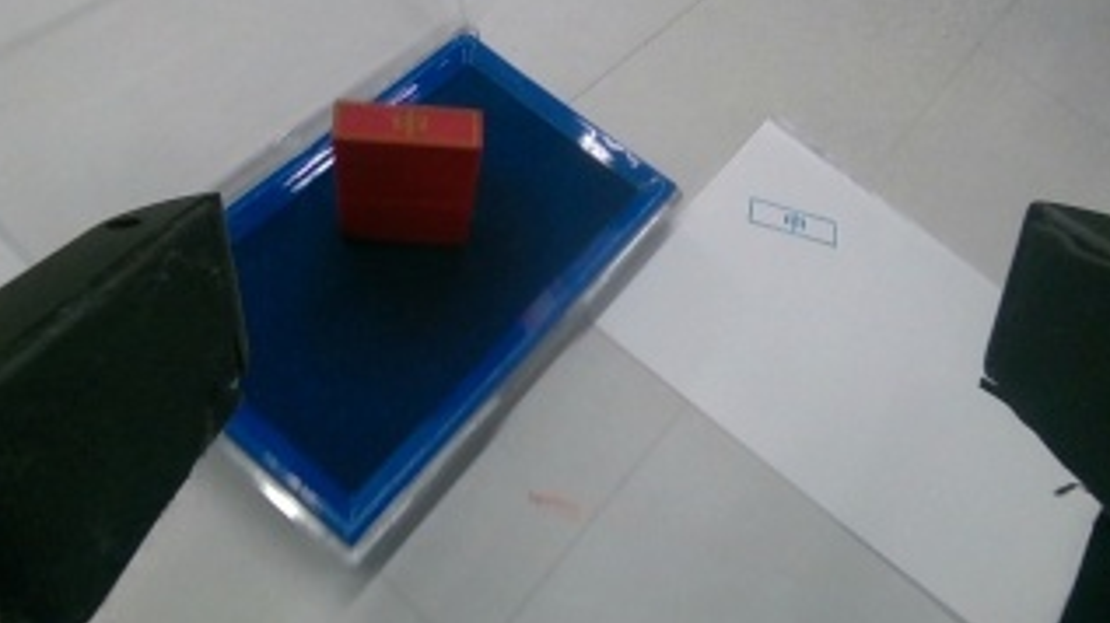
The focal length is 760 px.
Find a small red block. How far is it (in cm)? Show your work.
Position in the image: (404, 169)
Edge pixels: (334, 173), (477, 173)
Apparent size = 477 − 334 = 143 px
Physical size ≈ 3.2 cm
Distance = focal length × physical size ÷ apparent size = 760 × 3.2 ÷ 143 = 17.0 cm
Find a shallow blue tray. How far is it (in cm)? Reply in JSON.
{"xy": [351, 383], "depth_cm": 17.9}
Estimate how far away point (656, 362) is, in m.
0.214
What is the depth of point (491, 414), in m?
0.198
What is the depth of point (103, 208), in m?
0.203
